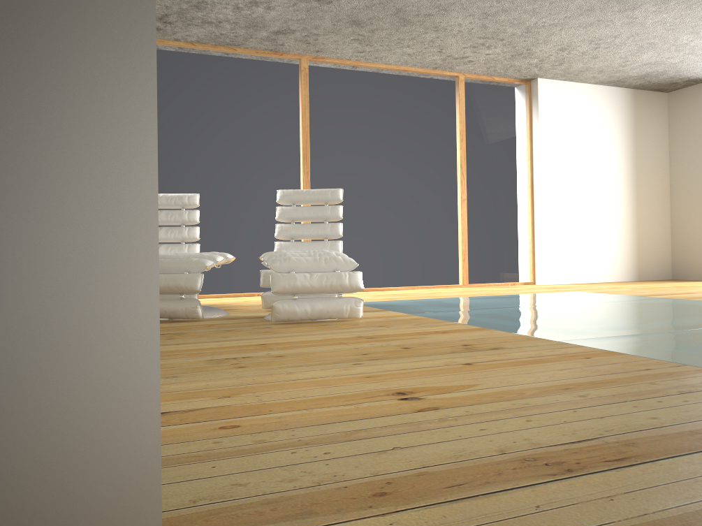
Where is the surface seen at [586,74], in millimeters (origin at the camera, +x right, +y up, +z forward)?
(2741, 2196, 7140)

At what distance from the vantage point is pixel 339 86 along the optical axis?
6463 mm

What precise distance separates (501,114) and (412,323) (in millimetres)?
4456

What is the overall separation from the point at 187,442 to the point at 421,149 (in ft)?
19.1

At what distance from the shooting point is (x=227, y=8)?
5041mm

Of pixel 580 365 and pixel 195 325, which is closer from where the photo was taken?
pixel 580 365

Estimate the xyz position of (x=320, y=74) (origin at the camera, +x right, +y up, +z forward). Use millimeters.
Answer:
(-312, 1962, 6386)

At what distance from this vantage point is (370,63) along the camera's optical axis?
657 cm

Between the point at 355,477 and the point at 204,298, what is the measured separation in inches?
196

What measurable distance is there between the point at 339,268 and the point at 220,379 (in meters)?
1.85

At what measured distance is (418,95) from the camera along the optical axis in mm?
6820

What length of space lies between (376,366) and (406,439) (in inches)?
35.0

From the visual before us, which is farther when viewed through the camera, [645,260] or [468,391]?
[645,260]

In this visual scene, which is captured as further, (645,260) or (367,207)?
(645,260)

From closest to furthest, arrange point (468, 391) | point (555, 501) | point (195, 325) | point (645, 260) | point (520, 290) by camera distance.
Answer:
point (555, 501) < point (468, 391) < point (195, 325) < point (520, 290) < point (645, 260)

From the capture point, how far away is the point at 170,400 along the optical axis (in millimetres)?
1786

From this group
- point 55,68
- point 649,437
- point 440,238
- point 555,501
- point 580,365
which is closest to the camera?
point 55,68

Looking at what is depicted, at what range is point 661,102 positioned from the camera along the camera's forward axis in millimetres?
8016

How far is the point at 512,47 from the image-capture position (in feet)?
20.1

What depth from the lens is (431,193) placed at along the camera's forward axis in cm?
689

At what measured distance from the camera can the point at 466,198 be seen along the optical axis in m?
7.07

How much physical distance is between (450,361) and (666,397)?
2.60 feet

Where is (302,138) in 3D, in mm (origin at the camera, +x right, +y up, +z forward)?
(-499, 1271, 6292)
